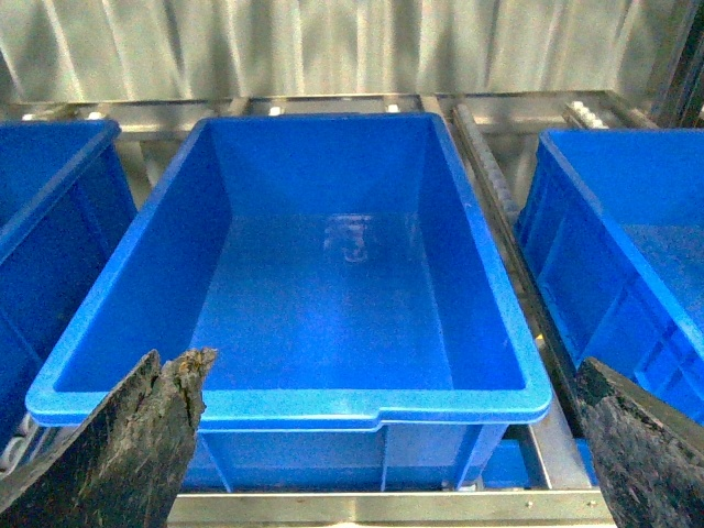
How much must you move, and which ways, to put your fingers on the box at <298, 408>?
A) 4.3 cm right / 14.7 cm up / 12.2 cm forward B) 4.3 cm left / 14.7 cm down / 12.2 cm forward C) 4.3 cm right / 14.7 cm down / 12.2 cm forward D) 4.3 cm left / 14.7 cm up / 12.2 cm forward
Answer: B)
